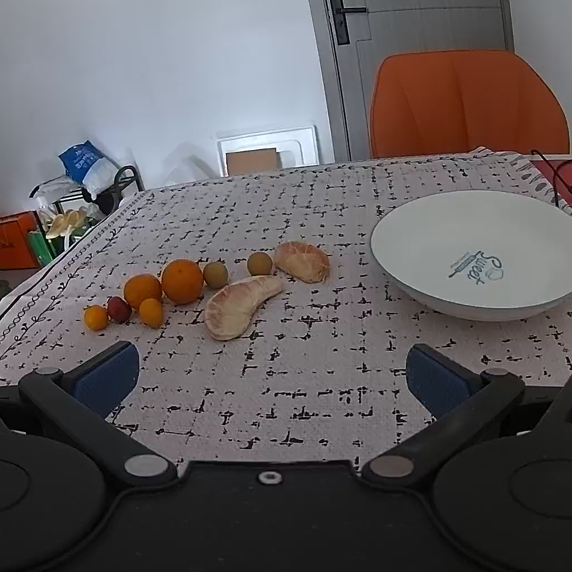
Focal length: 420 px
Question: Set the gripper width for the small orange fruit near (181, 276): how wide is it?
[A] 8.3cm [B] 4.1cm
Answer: B

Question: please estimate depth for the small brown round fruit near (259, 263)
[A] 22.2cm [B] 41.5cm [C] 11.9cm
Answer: B

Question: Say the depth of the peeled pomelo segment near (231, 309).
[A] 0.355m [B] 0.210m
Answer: A

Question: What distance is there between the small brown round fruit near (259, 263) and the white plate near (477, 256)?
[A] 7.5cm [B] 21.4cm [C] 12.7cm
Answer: B

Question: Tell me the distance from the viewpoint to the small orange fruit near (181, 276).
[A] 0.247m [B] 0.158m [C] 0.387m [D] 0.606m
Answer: C

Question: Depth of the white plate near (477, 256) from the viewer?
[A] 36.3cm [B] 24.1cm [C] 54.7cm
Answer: A

